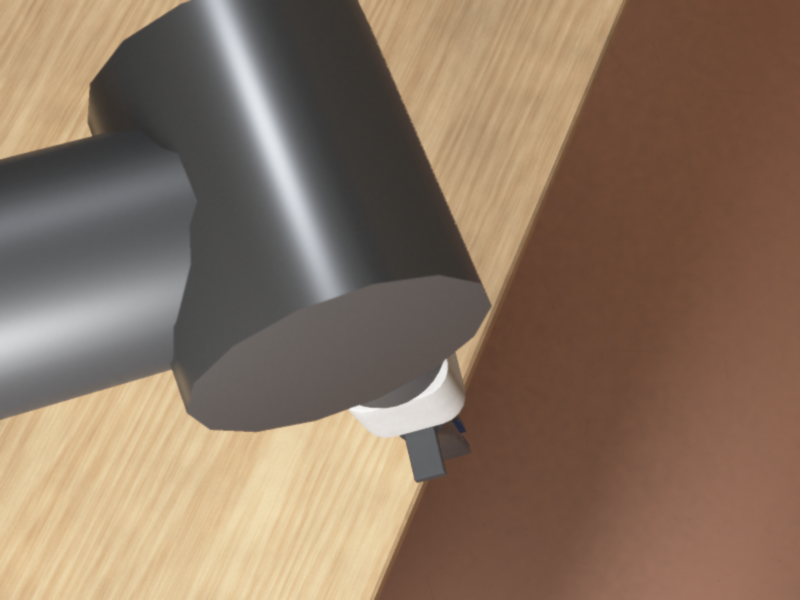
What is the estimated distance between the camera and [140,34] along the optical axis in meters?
0.45

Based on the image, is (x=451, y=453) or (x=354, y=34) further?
(x=451, y=453)

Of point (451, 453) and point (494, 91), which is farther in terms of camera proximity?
point (494, 91)

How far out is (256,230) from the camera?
1.379 ft

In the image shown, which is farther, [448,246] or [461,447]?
[461,447]

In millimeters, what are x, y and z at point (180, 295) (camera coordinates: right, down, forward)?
(-60, -1, 432)

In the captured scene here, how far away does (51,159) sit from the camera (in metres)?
0.44

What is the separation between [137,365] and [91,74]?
0.56 metres

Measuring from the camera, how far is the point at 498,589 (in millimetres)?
1530

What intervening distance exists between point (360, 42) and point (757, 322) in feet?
4.09

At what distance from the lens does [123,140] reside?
44.3cm

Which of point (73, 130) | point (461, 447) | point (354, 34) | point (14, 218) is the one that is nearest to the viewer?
point (14, 218)

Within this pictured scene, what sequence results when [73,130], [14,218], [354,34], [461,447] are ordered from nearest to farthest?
[14,218] < [354,34] < [461,447] < [73,130]

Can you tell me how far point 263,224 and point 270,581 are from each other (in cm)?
46.2

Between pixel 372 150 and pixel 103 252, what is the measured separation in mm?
79

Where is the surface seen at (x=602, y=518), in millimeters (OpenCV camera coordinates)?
(201, 217, 1559)

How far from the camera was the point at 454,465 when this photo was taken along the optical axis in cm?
157.9

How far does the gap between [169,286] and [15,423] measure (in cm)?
48.2

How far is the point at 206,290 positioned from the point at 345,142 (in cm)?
5.6

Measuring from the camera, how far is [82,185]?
0.43m

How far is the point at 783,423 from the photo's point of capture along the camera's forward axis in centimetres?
160.0

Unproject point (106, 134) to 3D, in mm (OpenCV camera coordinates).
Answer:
(-85, -48, 454)

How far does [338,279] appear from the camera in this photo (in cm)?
41.3
